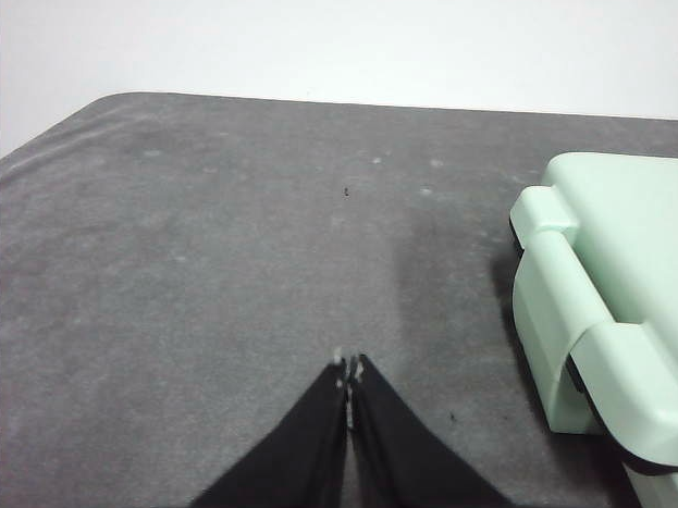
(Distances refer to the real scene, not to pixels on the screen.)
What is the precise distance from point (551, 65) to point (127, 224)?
1.842ft

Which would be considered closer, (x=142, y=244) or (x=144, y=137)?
(x=142, y=244)

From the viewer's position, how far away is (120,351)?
0.926ft

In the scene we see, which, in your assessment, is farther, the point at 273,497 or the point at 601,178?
the point at 601,178

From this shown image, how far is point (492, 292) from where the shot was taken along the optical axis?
33.7 centimetres

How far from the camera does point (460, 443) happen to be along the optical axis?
0.237 meters

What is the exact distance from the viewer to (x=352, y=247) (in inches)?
14.94

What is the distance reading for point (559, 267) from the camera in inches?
9.28

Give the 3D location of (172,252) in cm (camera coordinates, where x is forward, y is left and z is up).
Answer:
(36.7, 12.2, 0.1)

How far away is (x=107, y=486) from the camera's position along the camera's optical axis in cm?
21.5

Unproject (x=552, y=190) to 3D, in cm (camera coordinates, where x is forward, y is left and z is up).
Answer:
(29.1, -12.6, 3.7)

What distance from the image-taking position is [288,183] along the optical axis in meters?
0.471

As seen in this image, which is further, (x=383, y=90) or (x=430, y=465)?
(x=383, y=90)

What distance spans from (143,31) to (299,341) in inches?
21.63

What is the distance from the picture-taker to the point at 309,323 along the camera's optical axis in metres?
0.306

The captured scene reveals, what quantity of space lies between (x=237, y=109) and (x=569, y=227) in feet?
1.641

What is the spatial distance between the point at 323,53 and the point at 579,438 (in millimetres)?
567
